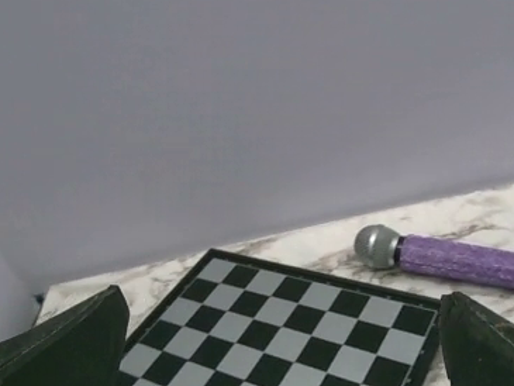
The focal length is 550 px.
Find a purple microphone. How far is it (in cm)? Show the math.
Pixel: (444, 258)
Edges: (464, 281), (471, 243)
Size in pixels = √((471 - 464)² + (281 - 243)²) = 39 px
Physical size ≈ 4.0 cm
Distance = focal length · physical size / size in pixels = 550 · 4.0 / 39 = 56.4 cm
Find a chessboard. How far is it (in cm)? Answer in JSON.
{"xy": [271, 378], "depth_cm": 52.6}
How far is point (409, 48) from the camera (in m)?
0.61
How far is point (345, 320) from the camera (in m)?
0.57
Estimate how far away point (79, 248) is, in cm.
72.4
